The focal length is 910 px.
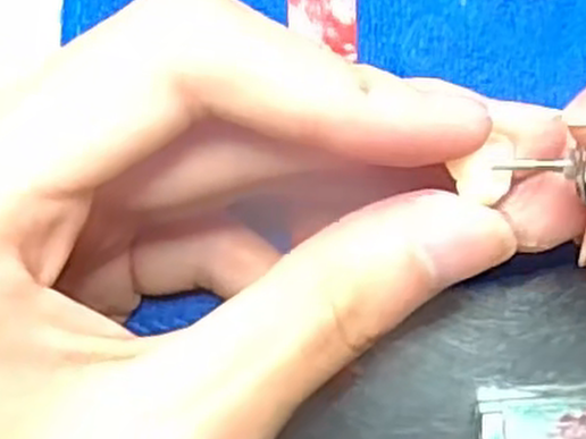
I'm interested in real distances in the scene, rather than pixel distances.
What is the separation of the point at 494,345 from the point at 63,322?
9.0cm

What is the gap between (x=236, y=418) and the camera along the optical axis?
13.1 centimetres

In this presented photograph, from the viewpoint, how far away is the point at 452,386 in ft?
0.60

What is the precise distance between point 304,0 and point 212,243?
0.176ft

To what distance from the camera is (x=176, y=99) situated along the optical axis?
0.12 metres

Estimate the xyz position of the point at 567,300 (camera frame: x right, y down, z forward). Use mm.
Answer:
(55, 16, 180)

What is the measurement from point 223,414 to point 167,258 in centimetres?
5.3

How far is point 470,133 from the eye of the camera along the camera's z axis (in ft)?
0.43

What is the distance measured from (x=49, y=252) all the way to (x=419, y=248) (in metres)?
0.05

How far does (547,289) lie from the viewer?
181mm

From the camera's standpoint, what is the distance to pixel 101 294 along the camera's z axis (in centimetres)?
17.7

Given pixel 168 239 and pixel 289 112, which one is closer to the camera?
pixel 289 112

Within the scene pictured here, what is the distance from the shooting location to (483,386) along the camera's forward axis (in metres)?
0.18

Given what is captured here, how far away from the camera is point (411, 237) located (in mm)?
138

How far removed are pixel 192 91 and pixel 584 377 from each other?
0.338 ft

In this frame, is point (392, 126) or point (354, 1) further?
point (354, 1)

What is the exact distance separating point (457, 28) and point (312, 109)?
0.07 m

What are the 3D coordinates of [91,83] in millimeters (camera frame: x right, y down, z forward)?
(-26, -18, 120)

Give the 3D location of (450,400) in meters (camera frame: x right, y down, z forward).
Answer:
(0.032, 0.037, 0.184)

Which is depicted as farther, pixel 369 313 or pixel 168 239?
pixel 168 239

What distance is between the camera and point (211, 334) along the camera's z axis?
13.9 centimetres
